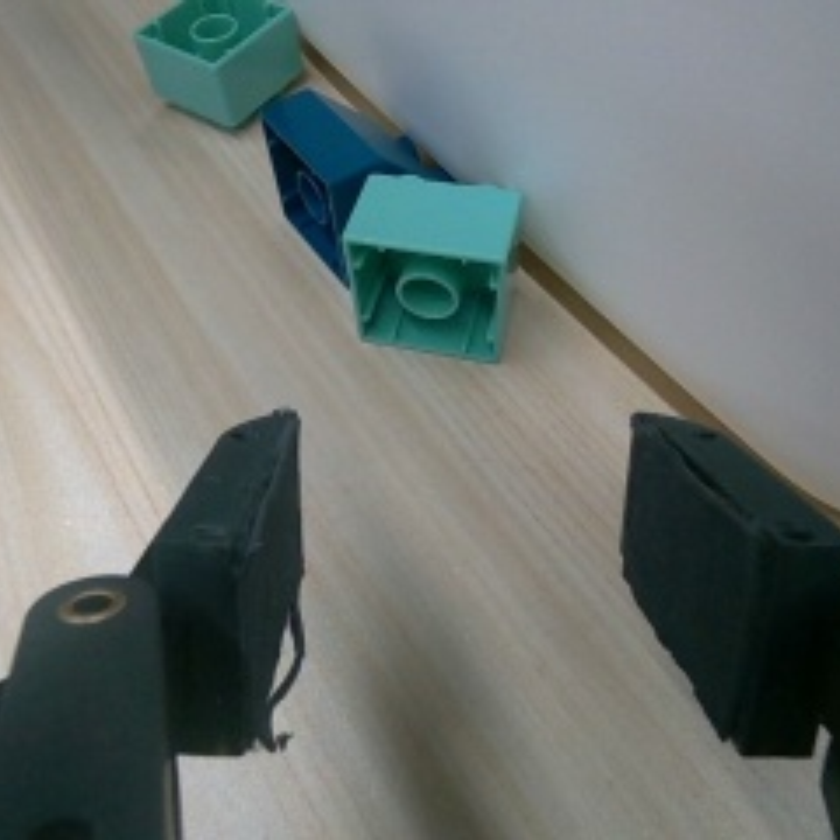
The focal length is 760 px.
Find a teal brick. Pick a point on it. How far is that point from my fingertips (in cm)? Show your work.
Where the fingertips would meet: pixel (458, 463), depth ≈ 11.2 cm
Teal brick: pixel (222, 43), depth ≈ 20.3 cm
Ahead = object depth - fingertip depth = 20.3 - 11.2 = 9.1 cm
Right of the fingertips ≈ -5.6 cm
Down from the fingertips ≈ -10.7 cm
Total distance = sqrt(ahead^2 + right^2 + down^2) = sqrt(9.1^2 + (-5.6)^2 + (-10.7)^2) = 15.1 cm
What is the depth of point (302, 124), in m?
0.164
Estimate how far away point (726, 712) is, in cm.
7.6
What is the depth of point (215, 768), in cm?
12.5
